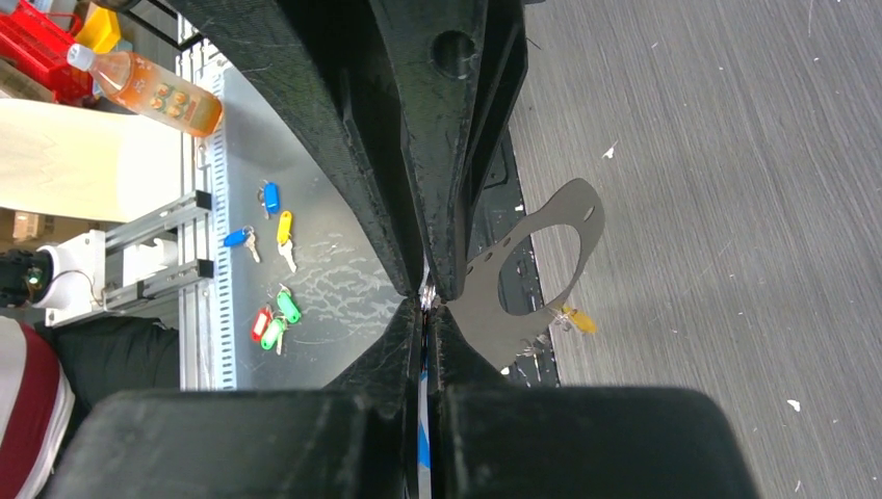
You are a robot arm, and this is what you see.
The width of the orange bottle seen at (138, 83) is 0.074 m.
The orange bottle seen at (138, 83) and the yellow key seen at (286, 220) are 0.283 m apart.
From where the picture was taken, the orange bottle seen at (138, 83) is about 0.629 m away.
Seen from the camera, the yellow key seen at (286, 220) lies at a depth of 0.647 m.
